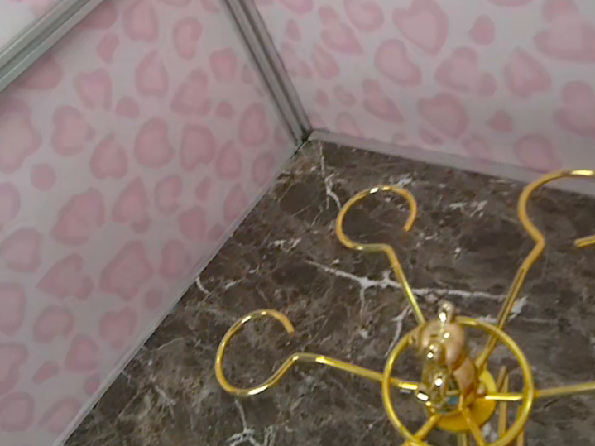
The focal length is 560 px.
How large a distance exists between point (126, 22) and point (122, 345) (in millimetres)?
456

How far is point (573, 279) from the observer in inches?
24.07

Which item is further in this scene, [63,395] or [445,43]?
[63,395]

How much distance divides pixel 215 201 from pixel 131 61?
0.862 feet

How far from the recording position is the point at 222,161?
91.5cm

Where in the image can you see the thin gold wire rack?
(451, 380)

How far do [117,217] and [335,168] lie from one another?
340 mm

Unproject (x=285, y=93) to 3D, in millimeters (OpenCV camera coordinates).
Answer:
(-25, -207, 940)

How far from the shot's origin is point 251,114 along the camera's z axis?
93.3 centimetres

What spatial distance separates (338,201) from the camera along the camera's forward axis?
2.701ft

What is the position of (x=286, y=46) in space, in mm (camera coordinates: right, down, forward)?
(-21, -264, 877)

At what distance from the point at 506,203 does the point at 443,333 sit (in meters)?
0.49

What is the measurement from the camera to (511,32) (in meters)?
0.62

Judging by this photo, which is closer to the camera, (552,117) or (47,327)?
(552,117)

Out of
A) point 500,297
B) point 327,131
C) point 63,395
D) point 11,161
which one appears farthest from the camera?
point 327,131

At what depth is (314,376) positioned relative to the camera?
2.155ft

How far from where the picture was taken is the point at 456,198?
742 millimetres

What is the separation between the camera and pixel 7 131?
2.172 ft
